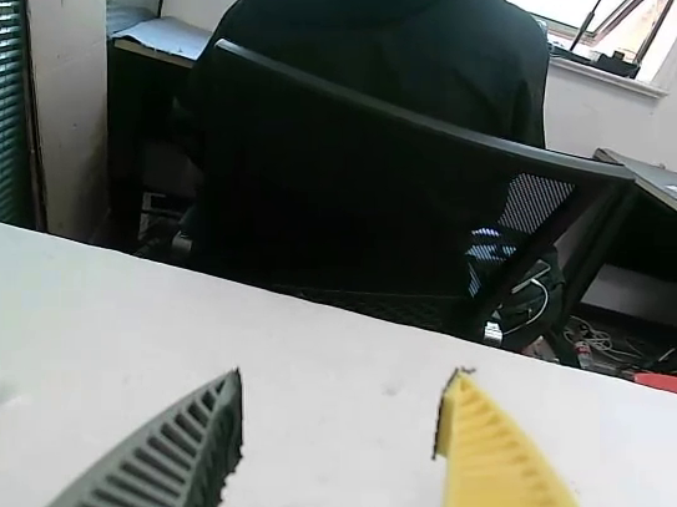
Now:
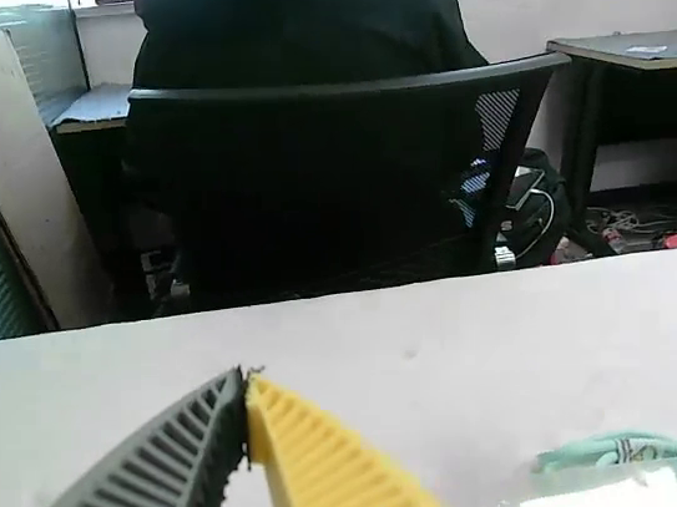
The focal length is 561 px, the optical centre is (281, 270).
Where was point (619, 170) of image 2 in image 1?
[613, 292]
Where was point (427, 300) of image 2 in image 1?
[420, 348]
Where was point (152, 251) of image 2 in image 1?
[158, 193]
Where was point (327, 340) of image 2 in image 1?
[317, 348]
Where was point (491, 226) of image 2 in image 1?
[490, 300]
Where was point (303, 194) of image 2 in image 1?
[336, 202]
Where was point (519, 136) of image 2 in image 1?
[554, 229]
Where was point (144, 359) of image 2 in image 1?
[138, 298]
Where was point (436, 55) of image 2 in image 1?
[509, 122]
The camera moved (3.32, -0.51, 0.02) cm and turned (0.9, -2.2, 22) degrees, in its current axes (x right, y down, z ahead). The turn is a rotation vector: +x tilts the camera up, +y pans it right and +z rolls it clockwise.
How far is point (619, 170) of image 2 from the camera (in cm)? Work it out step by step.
Match in image 1: (613, 292)
Lens distortion: small
Without the rotation = (613, 292) rotated by (-0.9, 2.2, -22) degrees = (627, 168)
Shift in x = 627 - 619 = 8 px, too small to triangulate
Estimated depth ≈ 216.3 cm
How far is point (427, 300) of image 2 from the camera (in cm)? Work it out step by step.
Match in image 1: (420, 348)
Lens distortion: small
Without the rotation = (420, 348) rotated by (-0.9, 2.2, -22) degrees = (464, 295)
Shift in x = 464 - 427 = 37 px
Pixels from centre = 464 - 281 = 183 px
Depth = (focal length * move right - pixels from centre * move ahead) / shift = (561 * 3.32 - 183 * 0.02) / 37 = (1862.52 - 3.66) / 37 = 1858.86 / 37 = 50.2 cm
